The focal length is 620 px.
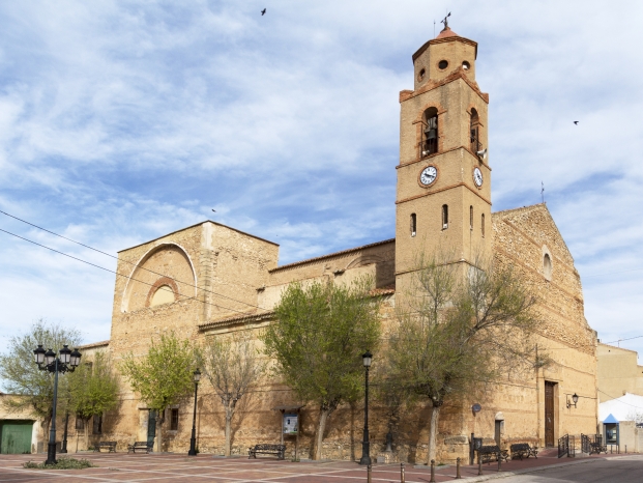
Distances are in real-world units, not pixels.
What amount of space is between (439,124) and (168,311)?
19491 millimetres

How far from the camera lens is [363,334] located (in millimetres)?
23808

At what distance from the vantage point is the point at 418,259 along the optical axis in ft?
80.0

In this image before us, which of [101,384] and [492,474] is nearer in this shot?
[492,474]

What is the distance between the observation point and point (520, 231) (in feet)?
95.4

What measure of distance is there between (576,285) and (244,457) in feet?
67.6

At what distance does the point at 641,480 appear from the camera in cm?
1702

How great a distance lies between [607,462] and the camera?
24502 mm

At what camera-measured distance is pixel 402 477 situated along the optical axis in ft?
48.1

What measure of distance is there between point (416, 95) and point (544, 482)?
54.7 feet

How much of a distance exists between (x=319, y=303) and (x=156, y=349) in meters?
12.4

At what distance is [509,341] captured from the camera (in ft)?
82.9

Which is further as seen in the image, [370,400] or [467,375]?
[370,400]

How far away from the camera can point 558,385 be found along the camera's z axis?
29.9 metres

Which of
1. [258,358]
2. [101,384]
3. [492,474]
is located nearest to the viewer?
[492,474]

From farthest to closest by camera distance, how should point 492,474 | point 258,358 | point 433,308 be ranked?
point 258,358 > point 433,308 > point 492,474

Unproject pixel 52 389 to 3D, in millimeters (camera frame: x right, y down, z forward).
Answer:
(-14829, 8129, 33944)

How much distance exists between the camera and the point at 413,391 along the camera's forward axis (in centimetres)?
2129

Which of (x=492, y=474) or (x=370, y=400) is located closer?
(x=492, y=474)

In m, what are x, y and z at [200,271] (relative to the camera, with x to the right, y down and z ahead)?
(-6.76, 1.65, 34.36)

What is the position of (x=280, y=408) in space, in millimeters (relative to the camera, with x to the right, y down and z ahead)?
(-1844, 7451, 27426)

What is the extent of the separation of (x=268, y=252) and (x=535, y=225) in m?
15.7

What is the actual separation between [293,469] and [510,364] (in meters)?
9.86
